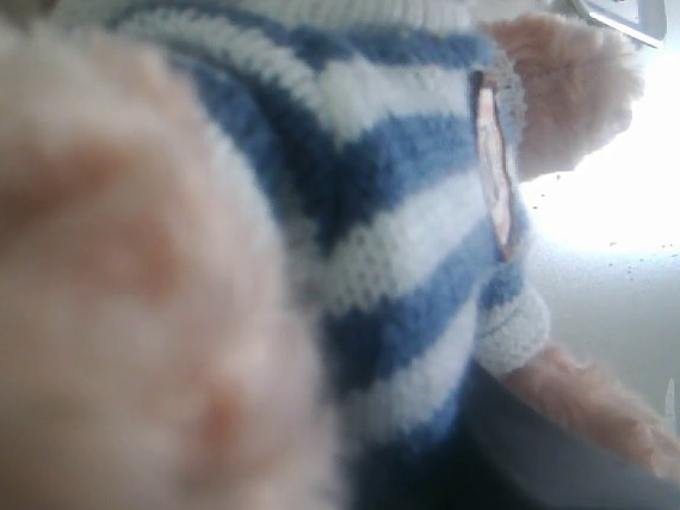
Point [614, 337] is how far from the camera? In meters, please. about 0.387 m
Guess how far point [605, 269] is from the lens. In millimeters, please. about 387 mm
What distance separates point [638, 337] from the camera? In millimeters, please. about 414 mm
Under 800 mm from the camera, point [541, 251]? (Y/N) Y
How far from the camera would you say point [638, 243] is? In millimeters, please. about 429 mm
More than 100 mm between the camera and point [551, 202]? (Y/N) Y
